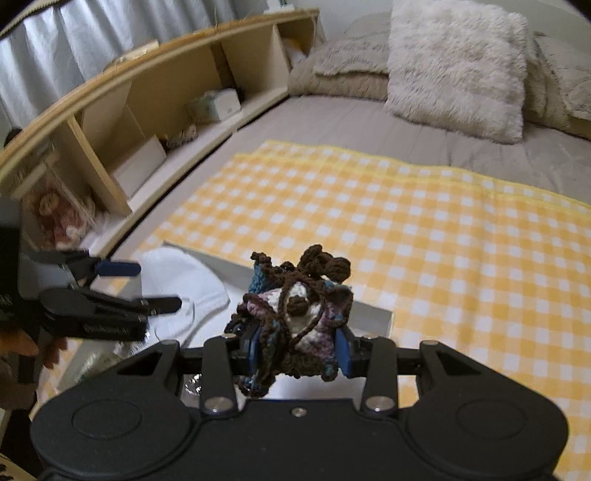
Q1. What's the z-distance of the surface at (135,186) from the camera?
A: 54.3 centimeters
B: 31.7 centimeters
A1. A

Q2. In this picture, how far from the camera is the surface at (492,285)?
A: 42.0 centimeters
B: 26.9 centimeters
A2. B

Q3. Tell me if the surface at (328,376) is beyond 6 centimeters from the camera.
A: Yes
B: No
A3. A

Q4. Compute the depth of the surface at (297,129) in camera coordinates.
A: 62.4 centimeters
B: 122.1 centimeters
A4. A

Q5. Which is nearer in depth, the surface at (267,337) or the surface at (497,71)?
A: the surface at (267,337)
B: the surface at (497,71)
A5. A

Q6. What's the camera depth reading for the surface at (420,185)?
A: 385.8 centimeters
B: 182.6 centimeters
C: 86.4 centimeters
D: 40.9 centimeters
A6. D

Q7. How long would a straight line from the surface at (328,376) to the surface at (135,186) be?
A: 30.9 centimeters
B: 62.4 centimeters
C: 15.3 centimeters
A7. B

